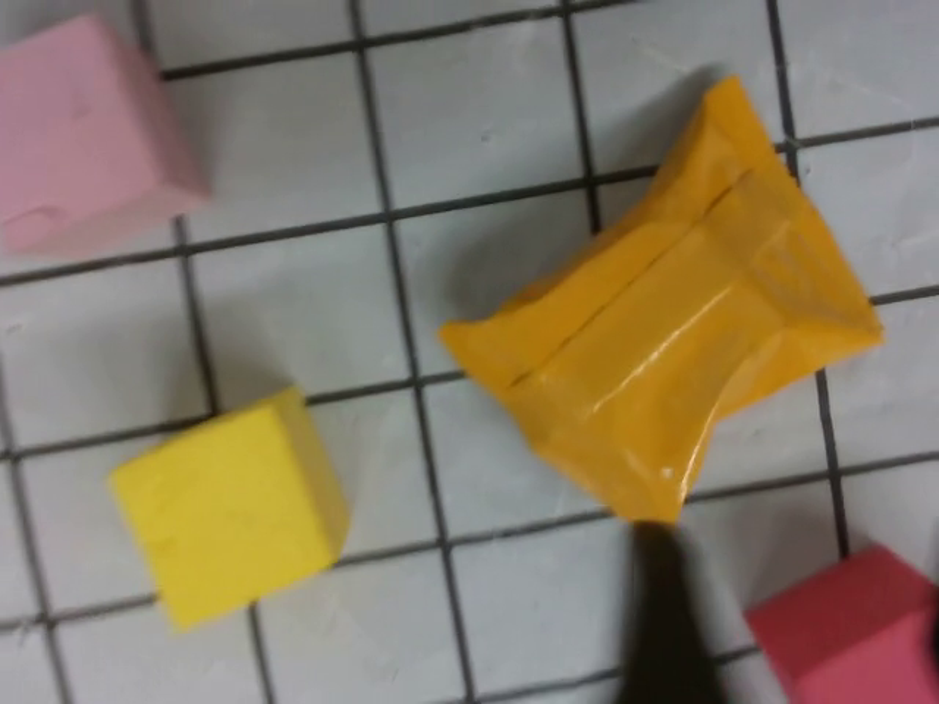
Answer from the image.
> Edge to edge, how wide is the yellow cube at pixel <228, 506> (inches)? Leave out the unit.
1.8
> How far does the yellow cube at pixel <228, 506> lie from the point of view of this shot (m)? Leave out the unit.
0.178
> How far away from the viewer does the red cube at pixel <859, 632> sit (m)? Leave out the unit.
0.191
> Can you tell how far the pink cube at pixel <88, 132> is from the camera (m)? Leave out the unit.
0.172
